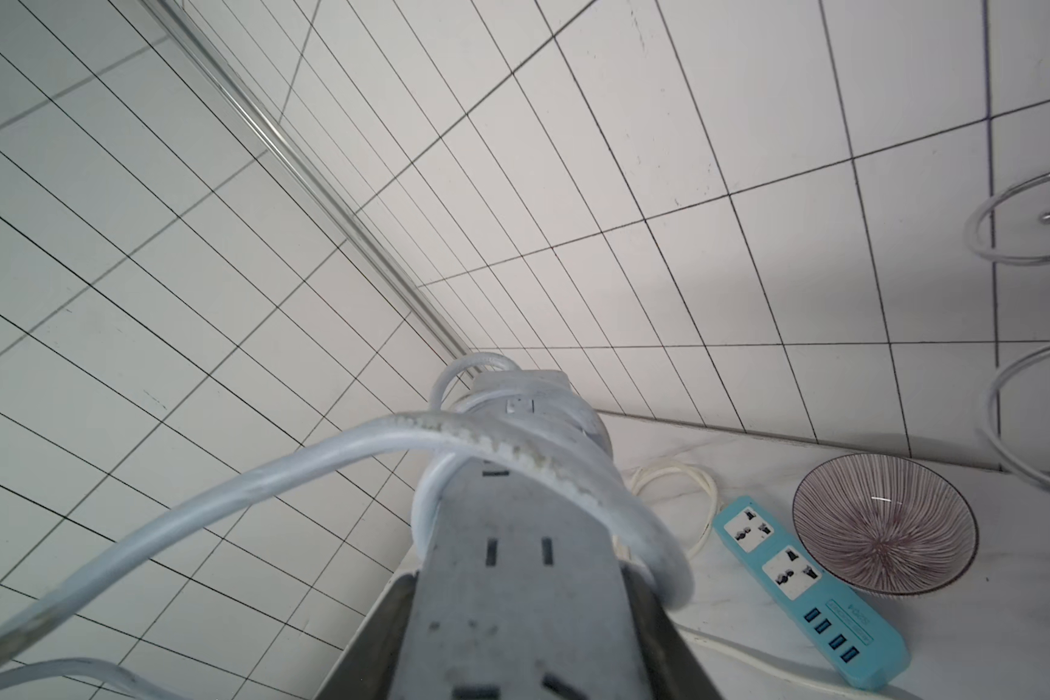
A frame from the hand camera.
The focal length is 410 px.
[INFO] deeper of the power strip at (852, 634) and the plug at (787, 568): the plug
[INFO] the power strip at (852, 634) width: 4.8 centimeters
